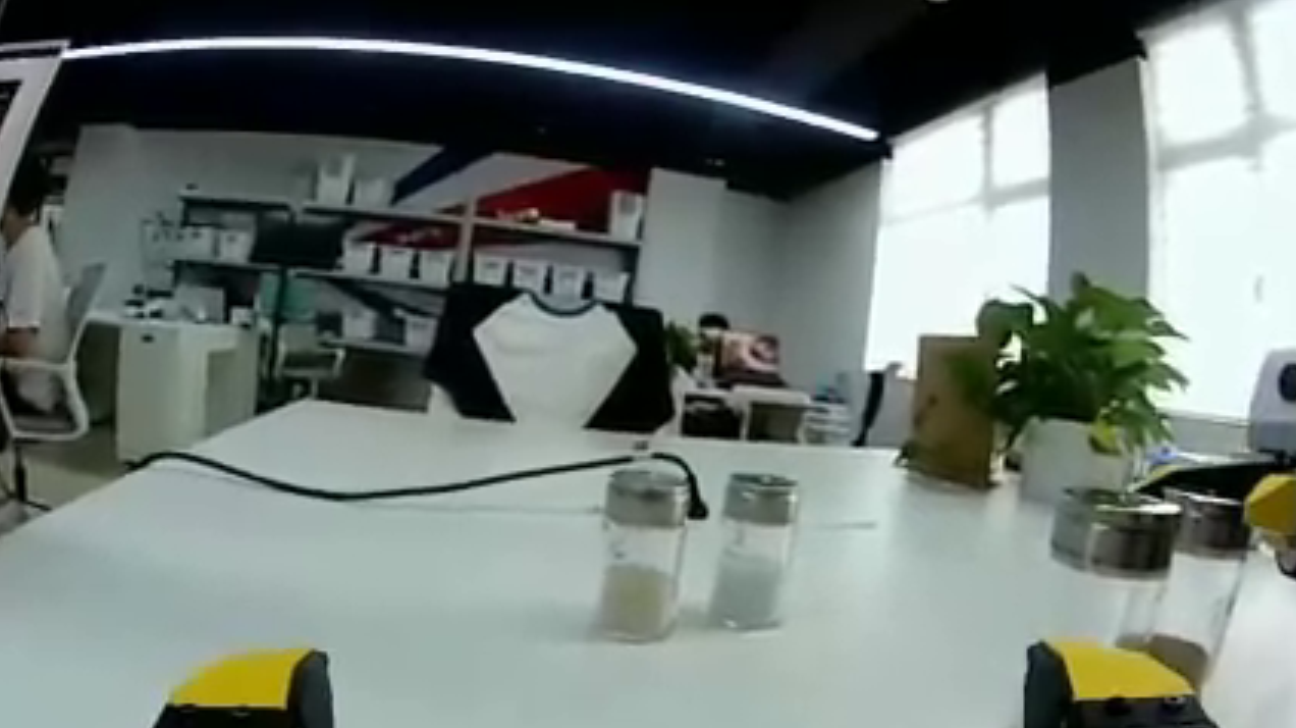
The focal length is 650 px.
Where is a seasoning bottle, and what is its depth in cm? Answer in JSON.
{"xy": [646, 503], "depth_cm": 33.4}
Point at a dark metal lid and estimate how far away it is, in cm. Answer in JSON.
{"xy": [1123, 533], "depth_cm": 19.2}
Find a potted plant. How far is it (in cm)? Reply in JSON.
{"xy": [1080, 362], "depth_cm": 84.0}
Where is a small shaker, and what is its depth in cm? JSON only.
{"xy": [762, 503], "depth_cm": 36.8}
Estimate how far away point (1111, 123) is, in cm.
240.8
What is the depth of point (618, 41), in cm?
357.9
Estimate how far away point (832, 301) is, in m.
4.915
